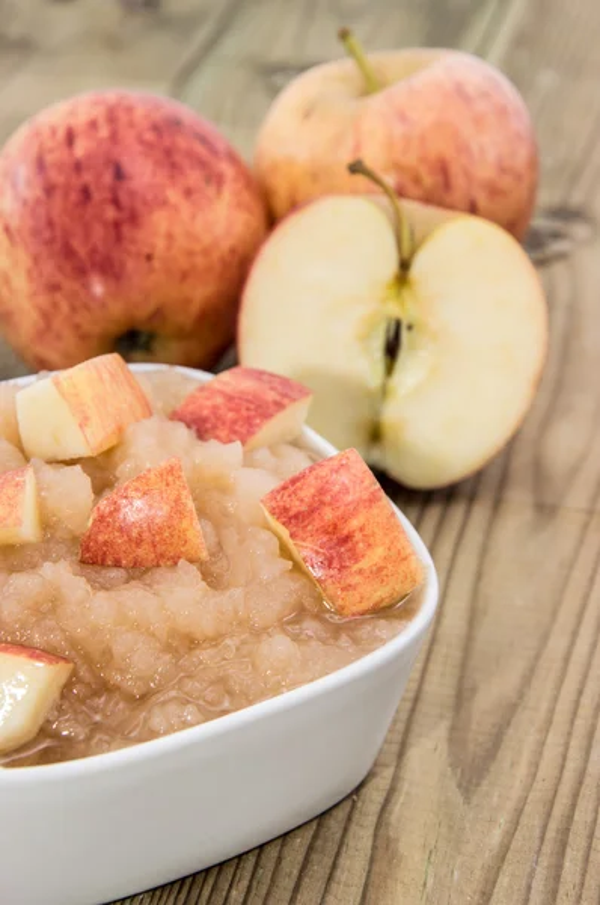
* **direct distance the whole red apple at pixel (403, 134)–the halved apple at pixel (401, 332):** 57 mm
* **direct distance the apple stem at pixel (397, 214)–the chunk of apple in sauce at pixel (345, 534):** 110 mm
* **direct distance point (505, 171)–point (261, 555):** 162 mm
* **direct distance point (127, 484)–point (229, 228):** 123 mm
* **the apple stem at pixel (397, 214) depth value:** 428 mm
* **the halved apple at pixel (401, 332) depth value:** 427 mm
